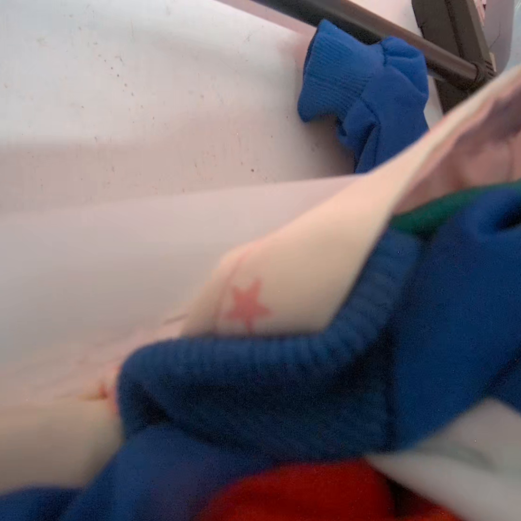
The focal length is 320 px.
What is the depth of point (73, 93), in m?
0.139
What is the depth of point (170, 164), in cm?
15.4
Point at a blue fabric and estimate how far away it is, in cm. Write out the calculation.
Pixel: (364, 84)
Edges: (302, 87), (424, 117)
Apparent size = √((424 - 302)² + (117 - 87)²) = 126 px
Physical size ≈ 7.6 cm
Depth = focal length × physical size / apparent size = 320 × 7.6 / 126 = 19.3 cm
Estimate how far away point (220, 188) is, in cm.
16.6
